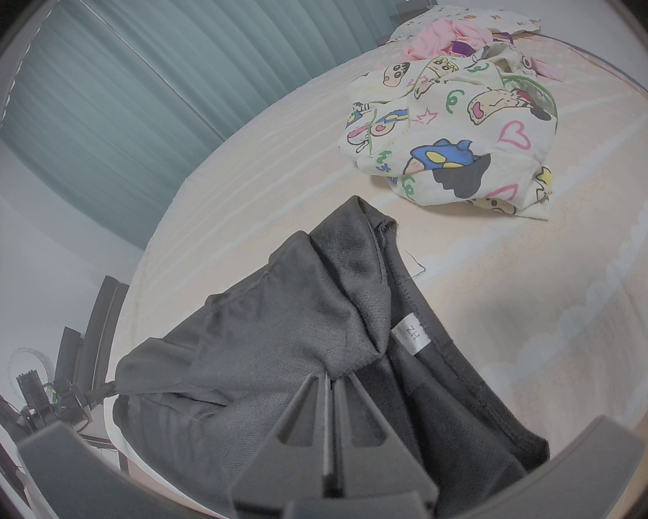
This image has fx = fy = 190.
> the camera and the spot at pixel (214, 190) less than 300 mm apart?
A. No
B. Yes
A.
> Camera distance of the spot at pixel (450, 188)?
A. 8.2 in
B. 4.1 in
B.
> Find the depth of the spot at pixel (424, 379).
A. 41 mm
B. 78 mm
B.
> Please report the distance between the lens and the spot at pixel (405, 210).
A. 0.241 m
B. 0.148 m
B.
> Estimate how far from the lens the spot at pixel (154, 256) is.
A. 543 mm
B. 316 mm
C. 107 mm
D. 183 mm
A.
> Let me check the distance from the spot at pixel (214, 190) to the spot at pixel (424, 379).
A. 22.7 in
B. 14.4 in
A.
